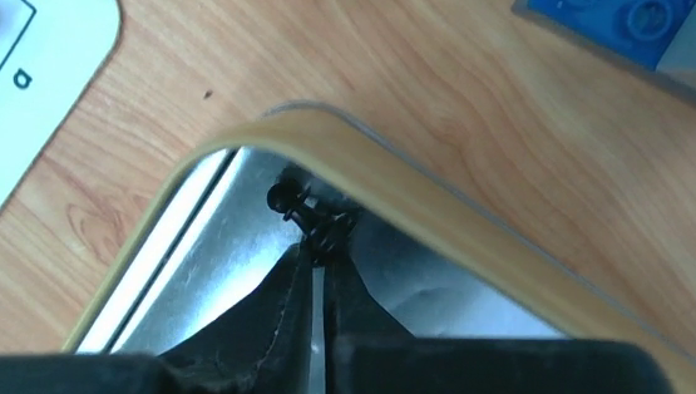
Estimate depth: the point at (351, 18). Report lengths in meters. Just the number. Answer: 0.141
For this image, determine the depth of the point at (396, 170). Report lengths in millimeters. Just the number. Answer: 130
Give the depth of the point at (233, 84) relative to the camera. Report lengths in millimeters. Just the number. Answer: 147
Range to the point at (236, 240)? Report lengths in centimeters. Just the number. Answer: 15.5
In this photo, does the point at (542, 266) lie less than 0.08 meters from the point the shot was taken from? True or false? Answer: False
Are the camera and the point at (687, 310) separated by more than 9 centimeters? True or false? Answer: True
